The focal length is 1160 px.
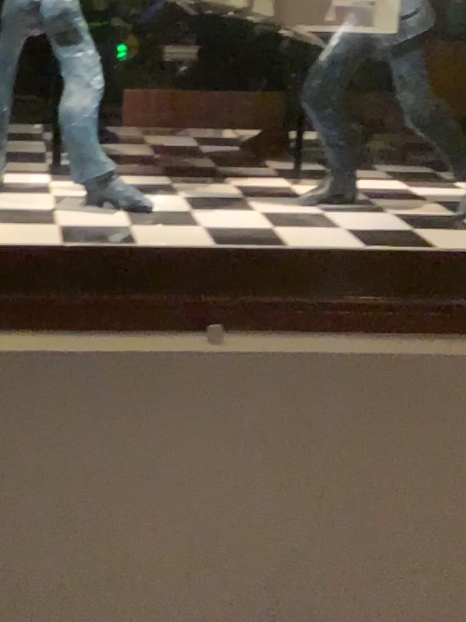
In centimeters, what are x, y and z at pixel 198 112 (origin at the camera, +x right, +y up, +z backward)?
(-11, 66, -383)

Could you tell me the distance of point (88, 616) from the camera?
7.65 ft

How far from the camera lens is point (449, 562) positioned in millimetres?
2440

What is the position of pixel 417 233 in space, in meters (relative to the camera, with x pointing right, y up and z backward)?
(0.38, 0.16, -2.44)

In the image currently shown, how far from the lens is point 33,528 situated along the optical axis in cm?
225

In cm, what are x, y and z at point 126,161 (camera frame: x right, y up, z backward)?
(-30, 42, -328)

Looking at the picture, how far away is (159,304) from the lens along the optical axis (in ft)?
7.49

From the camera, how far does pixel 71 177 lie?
2.52 m

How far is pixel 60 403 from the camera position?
7.14ft

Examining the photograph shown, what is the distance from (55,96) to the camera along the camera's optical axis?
8.18 feet

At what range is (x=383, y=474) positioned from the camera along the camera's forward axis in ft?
7.71

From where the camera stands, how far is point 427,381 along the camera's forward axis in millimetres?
2302
